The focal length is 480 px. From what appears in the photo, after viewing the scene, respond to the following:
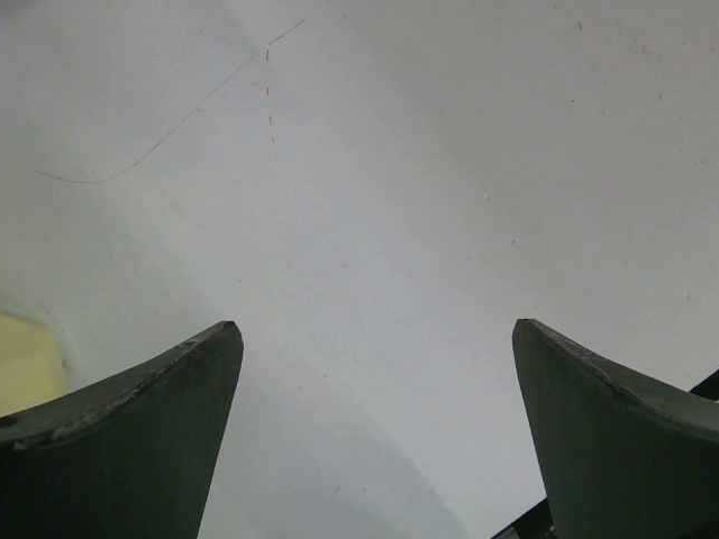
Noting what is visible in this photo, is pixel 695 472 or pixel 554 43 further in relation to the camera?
pixel 554 43

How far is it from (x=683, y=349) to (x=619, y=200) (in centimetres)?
10.1

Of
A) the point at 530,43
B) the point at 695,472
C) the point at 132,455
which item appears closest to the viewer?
the point at 695,472

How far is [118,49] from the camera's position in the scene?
0.867 ft

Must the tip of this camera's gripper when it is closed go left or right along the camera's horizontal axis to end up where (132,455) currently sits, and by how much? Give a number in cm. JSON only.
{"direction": "left", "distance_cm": 4.6}

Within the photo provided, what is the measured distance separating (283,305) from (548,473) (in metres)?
0.185

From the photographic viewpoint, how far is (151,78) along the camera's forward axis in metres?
0.266

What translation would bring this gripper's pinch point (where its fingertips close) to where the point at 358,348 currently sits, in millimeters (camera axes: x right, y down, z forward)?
(-5, 26, 130)

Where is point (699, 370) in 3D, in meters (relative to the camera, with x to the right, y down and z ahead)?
(0.209, 0.062, 0.285)

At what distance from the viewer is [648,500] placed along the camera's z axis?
0.073 m

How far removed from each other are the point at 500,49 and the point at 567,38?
40mm

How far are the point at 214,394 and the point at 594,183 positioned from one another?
0.799ft

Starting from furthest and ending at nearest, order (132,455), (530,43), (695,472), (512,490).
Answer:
(512,490), (530,43), (132,455), (695,472)

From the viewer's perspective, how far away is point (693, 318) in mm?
283

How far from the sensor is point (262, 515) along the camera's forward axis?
28.6 centimetres

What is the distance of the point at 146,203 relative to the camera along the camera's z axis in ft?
0.888

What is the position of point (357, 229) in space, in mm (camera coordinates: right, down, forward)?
(-1, -23, 274)

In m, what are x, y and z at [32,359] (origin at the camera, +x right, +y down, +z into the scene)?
(-0.161, 0.044, 0.243)

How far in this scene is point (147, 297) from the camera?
10.81 inches

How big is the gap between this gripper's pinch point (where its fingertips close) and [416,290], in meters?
0.132

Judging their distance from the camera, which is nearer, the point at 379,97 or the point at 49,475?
the point at 49,475

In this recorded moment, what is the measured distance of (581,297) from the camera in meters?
0.280

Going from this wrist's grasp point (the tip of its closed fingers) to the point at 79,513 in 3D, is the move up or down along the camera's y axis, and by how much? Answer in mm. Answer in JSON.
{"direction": "down", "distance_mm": 17}

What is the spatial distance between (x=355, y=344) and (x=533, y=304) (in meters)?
0.107

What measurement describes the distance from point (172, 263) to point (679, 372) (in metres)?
0.307

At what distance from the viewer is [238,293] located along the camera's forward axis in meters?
0.276

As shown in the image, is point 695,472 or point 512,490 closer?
point 695,472
